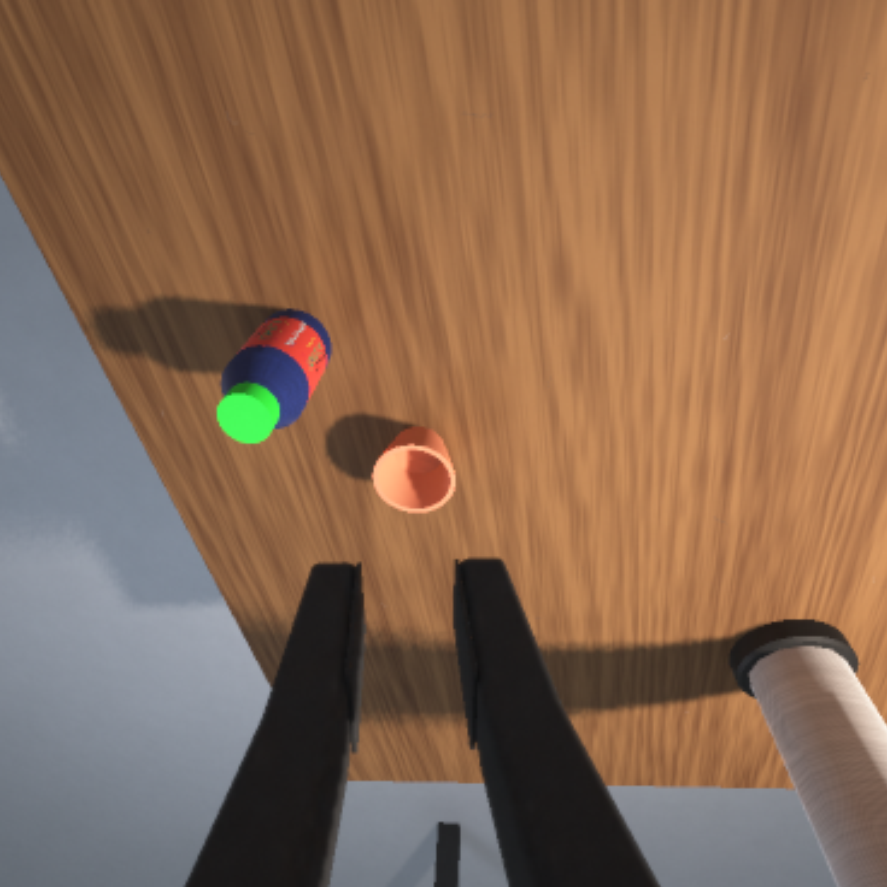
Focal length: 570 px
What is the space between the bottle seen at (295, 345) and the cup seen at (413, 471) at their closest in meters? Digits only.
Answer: 0.061
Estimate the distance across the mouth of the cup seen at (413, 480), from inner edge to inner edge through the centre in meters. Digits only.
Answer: 0.049
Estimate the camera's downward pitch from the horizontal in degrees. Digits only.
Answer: 58
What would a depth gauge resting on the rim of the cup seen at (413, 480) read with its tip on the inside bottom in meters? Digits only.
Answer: 0.031
